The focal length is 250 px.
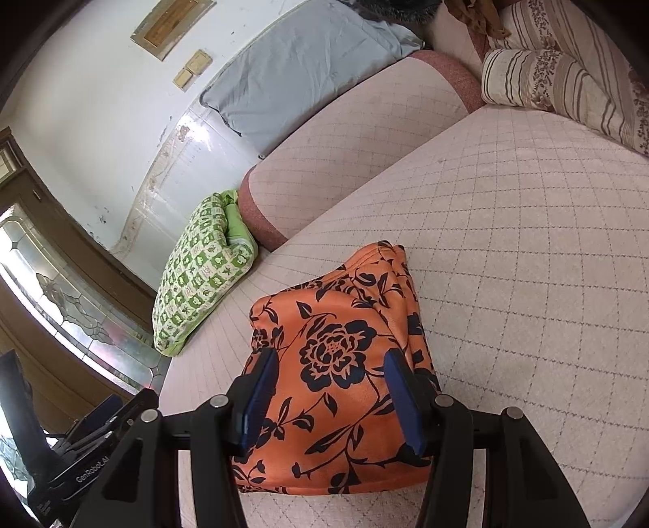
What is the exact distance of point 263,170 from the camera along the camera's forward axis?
63.2cm

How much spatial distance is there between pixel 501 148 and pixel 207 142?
0.912 m

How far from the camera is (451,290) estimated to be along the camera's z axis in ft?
0.725

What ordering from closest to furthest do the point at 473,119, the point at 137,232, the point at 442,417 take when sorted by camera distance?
the point at 442,417 → the point at 473,119 → the point at 137,232

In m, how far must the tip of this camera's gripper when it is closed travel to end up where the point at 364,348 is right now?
0.063

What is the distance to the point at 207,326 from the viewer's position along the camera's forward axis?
0.629 metres

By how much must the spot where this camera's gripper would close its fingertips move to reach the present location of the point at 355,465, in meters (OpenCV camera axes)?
(0.016, 0.075, -0.007)

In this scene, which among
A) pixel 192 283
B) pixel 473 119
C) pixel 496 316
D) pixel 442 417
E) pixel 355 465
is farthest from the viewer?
pixel 192 283

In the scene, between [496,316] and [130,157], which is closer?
[496,316]

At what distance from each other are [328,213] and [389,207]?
190 mm

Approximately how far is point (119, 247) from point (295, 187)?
115.1 cm

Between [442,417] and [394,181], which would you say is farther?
[394,181]

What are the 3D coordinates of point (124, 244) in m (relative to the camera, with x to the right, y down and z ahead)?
(-1.110, -0.209, 1.026)

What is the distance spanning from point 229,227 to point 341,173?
36.2 cm

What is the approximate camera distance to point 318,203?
0.606m

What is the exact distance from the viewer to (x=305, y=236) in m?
0.552

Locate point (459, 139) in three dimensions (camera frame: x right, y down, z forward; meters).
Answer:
(0.249, -0.270, 0.369)

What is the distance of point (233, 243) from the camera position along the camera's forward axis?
0.649 meters

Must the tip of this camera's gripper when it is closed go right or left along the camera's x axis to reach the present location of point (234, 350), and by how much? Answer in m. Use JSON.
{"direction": "left", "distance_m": 0.178}

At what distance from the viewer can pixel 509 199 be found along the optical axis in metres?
0.225

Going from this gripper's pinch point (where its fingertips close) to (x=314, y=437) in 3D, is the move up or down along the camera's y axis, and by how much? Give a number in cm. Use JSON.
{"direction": "down", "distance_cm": 7.2}

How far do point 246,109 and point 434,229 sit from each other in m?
0.661

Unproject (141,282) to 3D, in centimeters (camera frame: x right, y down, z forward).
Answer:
(-101.2, -0.1, 109.1)

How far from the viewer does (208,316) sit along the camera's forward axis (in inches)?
26.10

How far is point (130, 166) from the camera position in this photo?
76.7 cm

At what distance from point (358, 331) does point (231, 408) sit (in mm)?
140

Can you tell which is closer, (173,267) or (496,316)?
(496,316)
